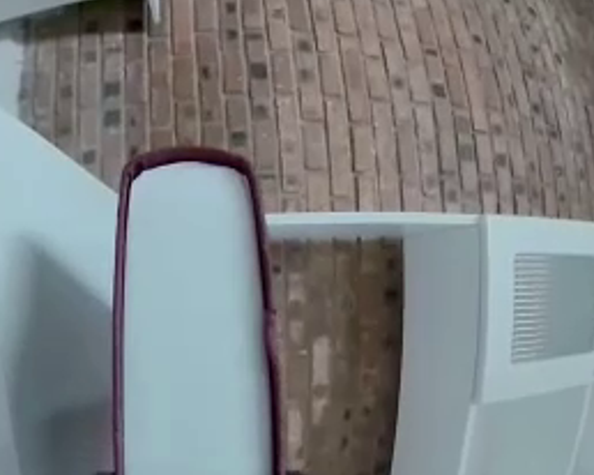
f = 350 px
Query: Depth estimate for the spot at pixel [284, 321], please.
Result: Roughly 799mm from the viewpoint.
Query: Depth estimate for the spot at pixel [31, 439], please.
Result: Roughly 111mm from the viewpoint.
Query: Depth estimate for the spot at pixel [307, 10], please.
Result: Roughly 890mm from the viewpoint.
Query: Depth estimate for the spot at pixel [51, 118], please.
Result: Roughly 715mm from the viewpoint.
